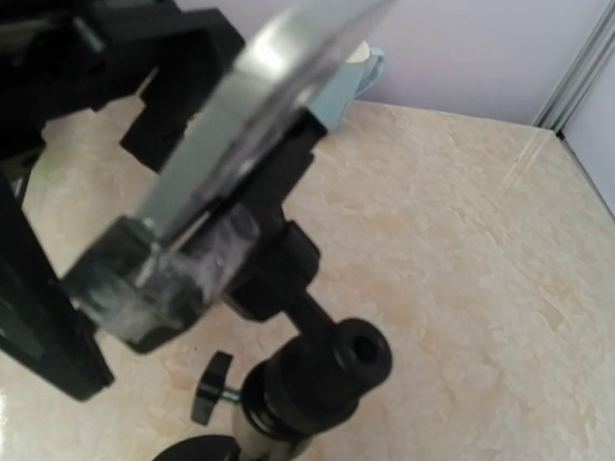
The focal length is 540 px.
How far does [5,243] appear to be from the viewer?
10.5cm

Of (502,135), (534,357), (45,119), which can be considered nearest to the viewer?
(45,119)

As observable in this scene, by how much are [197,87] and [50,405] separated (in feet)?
0.87

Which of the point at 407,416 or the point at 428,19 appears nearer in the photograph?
the point at 407,416

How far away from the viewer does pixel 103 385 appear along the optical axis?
121mm

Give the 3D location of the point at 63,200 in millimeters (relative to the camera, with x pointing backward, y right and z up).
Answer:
(-459, -220, 27)

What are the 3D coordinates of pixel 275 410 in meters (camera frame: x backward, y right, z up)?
(-0.138, -0.008, -0.048)

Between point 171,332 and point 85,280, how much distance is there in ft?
0.06

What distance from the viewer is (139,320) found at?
9.6cm

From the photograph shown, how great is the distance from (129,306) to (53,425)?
299 mm

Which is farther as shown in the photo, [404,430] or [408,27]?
[408,27]

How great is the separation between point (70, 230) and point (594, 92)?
74.7 cm

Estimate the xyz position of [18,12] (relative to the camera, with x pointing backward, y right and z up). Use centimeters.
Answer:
(-12.6, -7.6, 5.8)

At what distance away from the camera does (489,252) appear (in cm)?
56.0

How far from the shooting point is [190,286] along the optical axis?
96mm

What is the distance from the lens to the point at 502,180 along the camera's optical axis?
2.153 feet

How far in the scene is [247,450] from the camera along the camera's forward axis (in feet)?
0.53

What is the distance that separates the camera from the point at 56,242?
0.43 m

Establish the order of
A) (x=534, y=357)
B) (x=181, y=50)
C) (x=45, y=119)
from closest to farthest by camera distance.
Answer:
(x=45, y=119)
(x=181, y=50)
(x=534, y=357)

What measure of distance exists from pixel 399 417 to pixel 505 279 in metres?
0.21

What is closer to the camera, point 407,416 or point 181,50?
point 181,50

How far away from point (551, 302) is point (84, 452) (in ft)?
1.51

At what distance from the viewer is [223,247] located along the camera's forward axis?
10.6 centimetres
